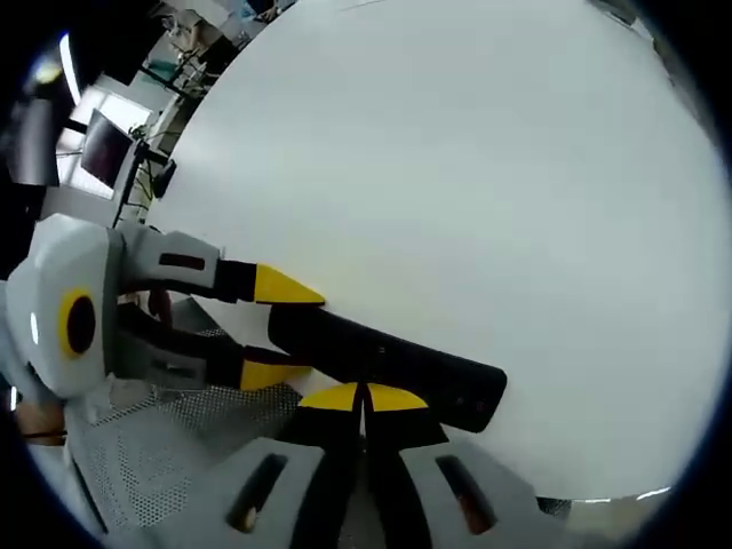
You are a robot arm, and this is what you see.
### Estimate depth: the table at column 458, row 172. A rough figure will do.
Estimated at 13 cm.

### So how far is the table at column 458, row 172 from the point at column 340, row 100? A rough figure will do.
Best guess: 14 cm.

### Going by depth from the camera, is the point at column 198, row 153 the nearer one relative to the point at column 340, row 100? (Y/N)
N

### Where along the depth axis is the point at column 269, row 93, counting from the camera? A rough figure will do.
I'd estimate 26 cm.

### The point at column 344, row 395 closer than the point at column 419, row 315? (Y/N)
Y

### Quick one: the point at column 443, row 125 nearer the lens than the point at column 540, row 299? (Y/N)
N

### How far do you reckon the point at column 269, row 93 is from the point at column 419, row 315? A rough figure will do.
Looks like 36 cm.

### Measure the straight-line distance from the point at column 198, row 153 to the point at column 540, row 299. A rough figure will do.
It's about 53 cm.

